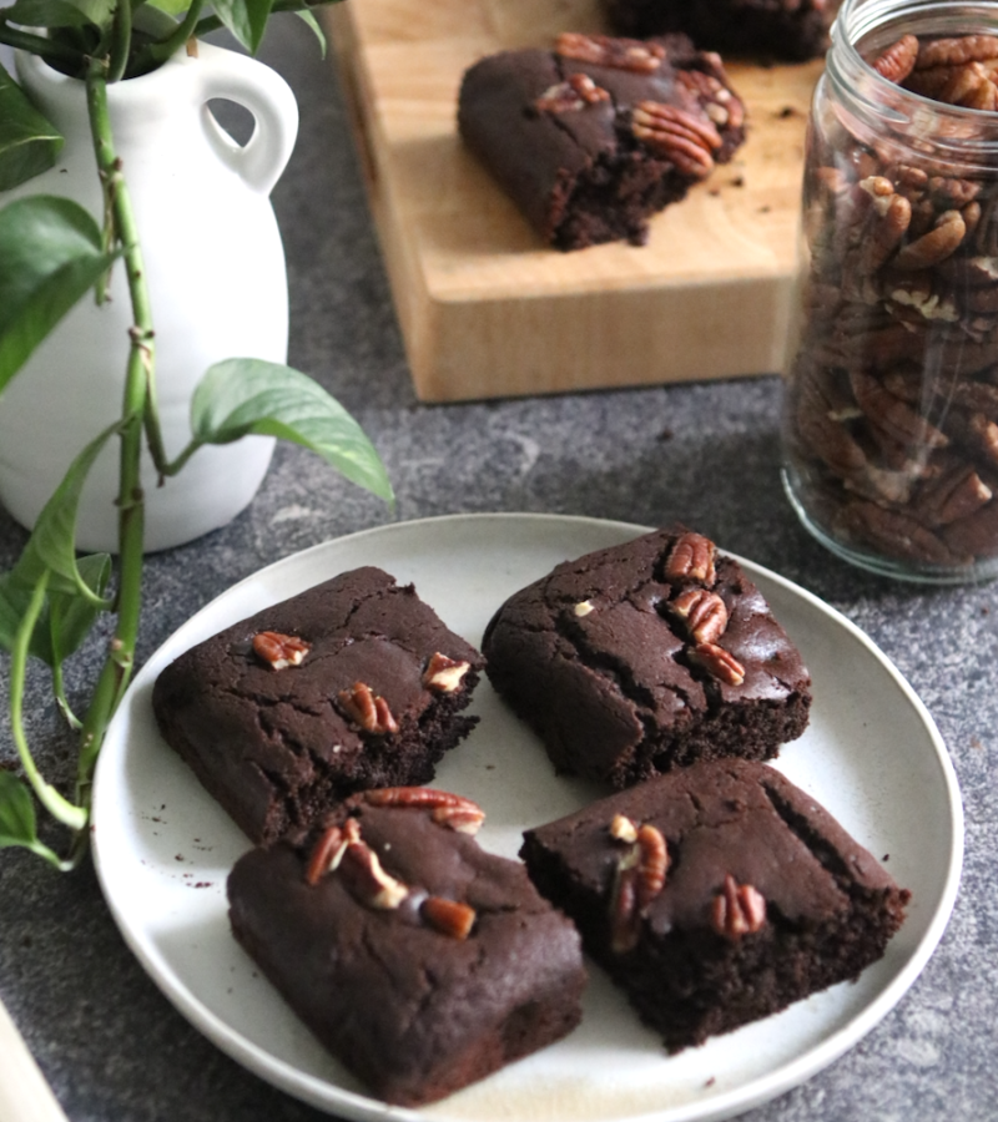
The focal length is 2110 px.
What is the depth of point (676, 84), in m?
0.698
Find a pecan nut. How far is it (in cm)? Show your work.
Location: (434, 803)
Edge pixels: (366, 791), (484, 819)
Span in pixels = sqrt((484 - 366)^2 + (819 - 791)^2) = 121 px
True span: about 2.9 cm
Distance = focal length * true span / span in pixels = 2110 * 2.9 / 121 = 50.6 cm
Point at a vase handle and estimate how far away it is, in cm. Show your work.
Location: (262, 110)
Edge pixels: (221, 49), (276, 182)
Span in pixels = sqrt((276 - 221)^2 + (182 - 49)^2) = 144 px
True span: about 3.8 cm
Distance = focal length * true span / span in pixels = 2110 * 3.8 / 144 = 55.7 cm
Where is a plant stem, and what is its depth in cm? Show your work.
Location: (131, 439)
Edge pixels: (81, 844), (106, 71)
Span in pixels = sqrt((106 - 81)^2 + (844 - 71)^2) = 773 px
True span: about 18.0 cm
Distance = focal length * true span / span in pixels = 2110 * 18.0 / 773 = 49.1 cm
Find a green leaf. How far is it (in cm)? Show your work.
Location: (283, 417)
Edge pixels: (201, 382), (383, 464)
Span in pixels = sqrt((383 - 201)^2 + (464 - 382)^2) = 200 px
True span: about 4.4 cm
Distance = focal length * true span / span in pixels = 2110 * 4.4 / 200 = 46.4 cm
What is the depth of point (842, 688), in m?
0.567
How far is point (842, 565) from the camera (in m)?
0.629
